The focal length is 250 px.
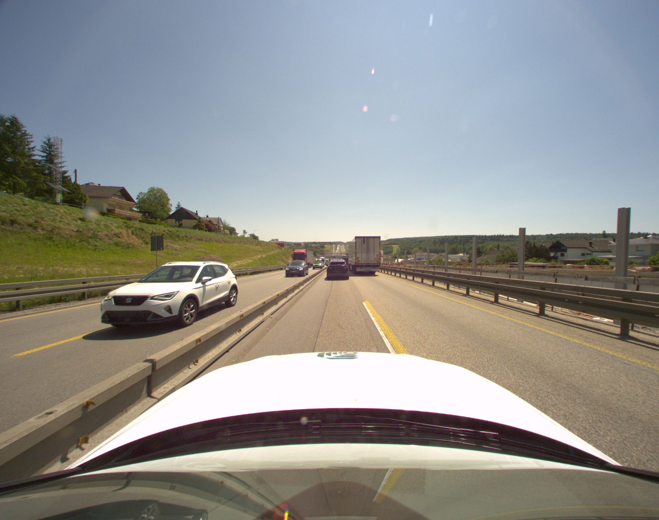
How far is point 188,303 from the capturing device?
6.09 m

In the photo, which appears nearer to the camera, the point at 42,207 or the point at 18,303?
the point at 18,303

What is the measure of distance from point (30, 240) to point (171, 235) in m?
29.7

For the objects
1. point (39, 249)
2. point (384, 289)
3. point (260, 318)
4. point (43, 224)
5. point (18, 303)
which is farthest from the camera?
point (43, 224)

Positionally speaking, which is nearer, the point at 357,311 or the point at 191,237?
the point at 357,311

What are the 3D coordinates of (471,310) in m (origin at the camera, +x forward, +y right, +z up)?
(7.33, 4.09, -1.53)

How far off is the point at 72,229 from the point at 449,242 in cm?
4373

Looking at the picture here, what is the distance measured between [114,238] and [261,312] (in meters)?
40.8

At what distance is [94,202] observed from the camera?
58.5 m

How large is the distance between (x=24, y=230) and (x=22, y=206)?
15.6ft

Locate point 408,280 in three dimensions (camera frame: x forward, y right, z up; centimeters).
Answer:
(1797, 539, -161)

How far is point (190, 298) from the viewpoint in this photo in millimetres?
6101

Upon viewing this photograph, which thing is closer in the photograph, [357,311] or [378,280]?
[357,311]

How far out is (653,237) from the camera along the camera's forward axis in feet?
202

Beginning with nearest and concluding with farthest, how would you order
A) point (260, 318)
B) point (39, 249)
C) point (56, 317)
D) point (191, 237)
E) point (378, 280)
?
point (260, 318)
point (56, 317)
point (378, 280)
point (39, 249)
point (191, 237)

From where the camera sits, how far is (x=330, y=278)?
62.4ft

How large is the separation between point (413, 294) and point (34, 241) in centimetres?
3703

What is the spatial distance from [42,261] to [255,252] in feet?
181

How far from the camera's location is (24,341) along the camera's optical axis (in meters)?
4.81

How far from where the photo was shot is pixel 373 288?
1341 centimetres

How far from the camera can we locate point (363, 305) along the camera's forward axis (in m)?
7.99

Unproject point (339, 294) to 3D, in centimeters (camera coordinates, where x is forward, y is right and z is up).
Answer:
(1100, 23, -158)

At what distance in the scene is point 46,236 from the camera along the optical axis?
26376mm
